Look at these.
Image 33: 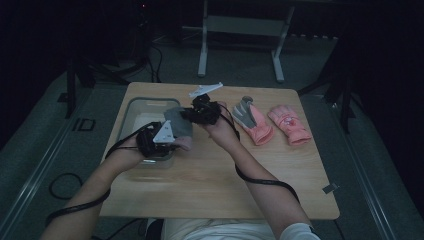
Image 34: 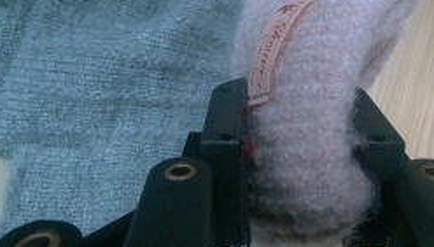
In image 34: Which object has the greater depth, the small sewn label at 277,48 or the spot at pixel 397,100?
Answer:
spot at pixel 397,100
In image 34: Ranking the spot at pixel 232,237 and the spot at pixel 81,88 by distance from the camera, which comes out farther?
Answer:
spot at pixel 81,88
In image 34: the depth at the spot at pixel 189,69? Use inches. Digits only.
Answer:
4.9
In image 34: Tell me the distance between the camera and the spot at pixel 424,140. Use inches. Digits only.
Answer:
8.2
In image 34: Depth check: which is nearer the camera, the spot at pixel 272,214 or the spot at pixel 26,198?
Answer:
spot at pixel 272,214
